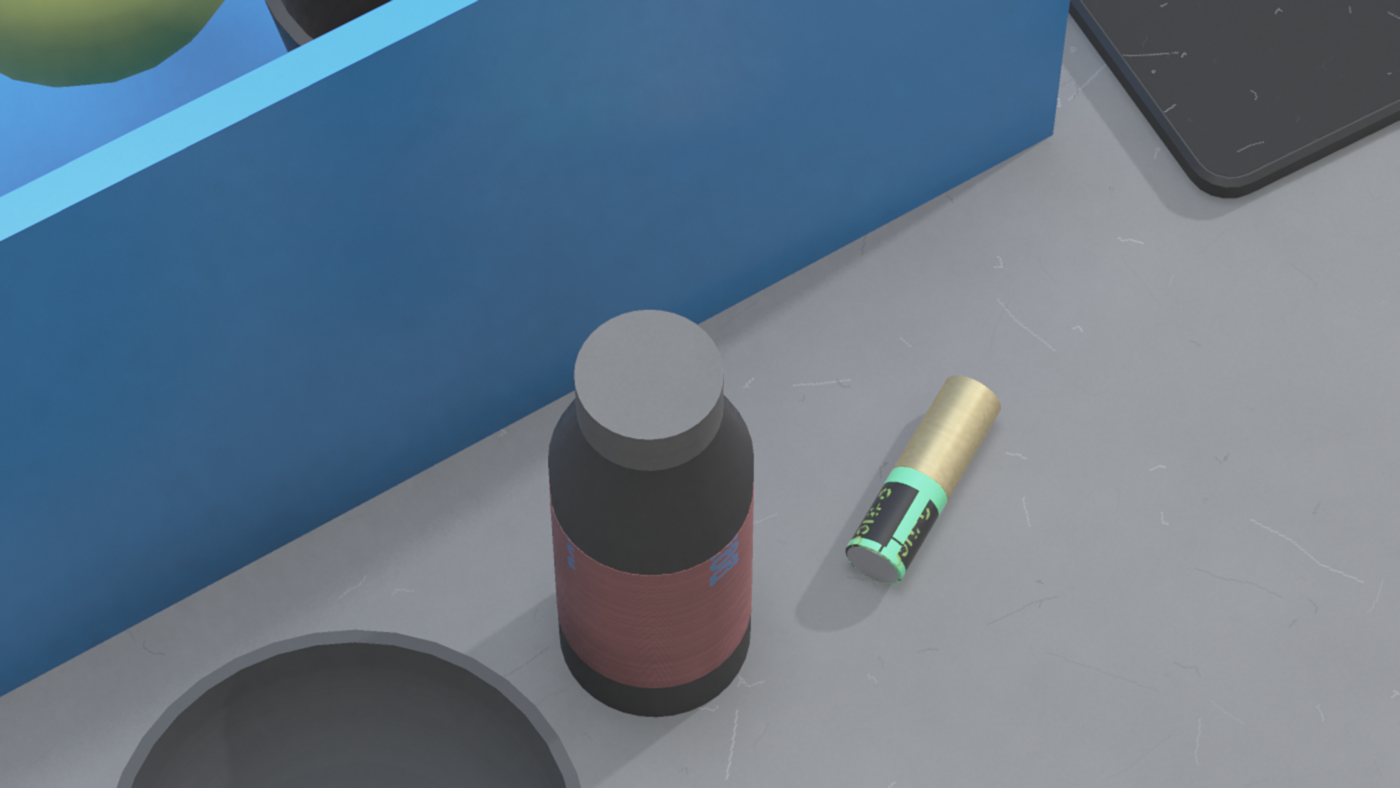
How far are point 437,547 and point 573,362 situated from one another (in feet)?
0.172

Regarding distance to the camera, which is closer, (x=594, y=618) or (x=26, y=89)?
(x=594, y=618)

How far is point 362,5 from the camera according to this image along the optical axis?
1033 millimetres

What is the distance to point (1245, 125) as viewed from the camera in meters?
1.041

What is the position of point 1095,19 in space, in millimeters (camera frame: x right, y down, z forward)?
(95, -90, 1056)

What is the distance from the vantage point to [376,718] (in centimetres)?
95.6

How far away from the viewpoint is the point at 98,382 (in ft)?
2.939

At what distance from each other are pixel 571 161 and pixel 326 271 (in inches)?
2.33

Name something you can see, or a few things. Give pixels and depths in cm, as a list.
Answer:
- bottle [652,518]: 89.9 cm

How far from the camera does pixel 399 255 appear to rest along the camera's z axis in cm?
92.3

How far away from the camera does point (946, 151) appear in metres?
1.025

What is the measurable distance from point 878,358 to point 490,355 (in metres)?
0.096

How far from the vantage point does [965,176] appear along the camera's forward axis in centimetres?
104.1

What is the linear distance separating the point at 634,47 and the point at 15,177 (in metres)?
0.198

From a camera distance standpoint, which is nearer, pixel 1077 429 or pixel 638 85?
pixel 638 85

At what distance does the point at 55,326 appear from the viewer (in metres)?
0.870

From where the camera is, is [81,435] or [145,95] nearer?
[81,435]

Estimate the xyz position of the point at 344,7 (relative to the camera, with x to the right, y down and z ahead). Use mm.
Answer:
(-83, -90, 1027)
